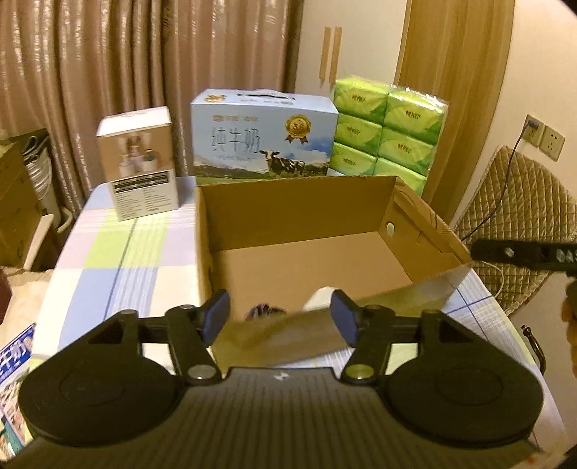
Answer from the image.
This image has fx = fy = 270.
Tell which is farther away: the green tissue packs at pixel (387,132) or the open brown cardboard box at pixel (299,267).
the green tissue packs
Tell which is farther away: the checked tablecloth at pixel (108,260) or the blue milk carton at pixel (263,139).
the blue milk carton
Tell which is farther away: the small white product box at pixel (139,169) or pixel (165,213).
pixel (165,213)
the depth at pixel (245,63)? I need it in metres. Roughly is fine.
about 1.16 metres
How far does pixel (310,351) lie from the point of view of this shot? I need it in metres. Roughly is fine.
about 0.29 metres
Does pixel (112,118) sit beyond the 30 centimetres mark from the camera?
yes
